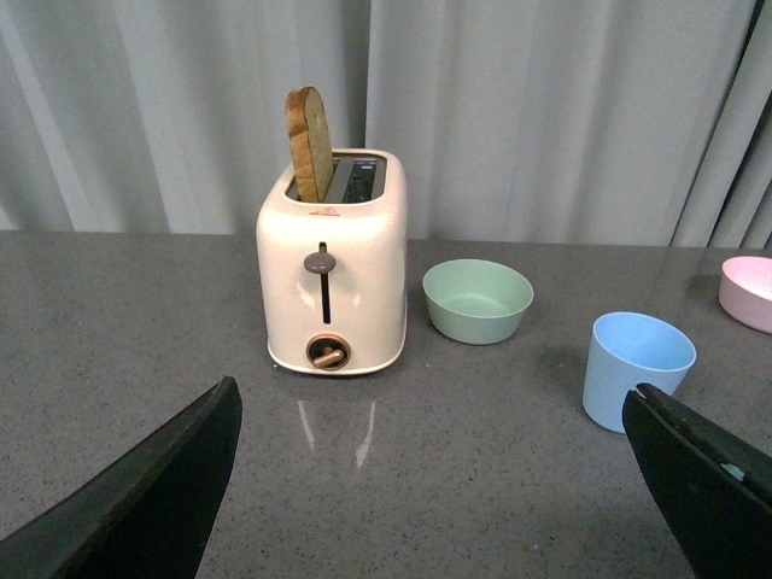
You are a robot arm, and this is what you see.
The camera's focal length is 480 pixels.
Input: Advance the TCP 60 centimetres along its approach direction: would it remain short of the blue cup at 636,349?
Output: No
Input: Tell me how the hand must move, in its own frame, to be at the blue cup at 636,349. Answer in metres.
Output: Shift 0.22 metres right, 0.19 metres down and 0.27 metres forward.
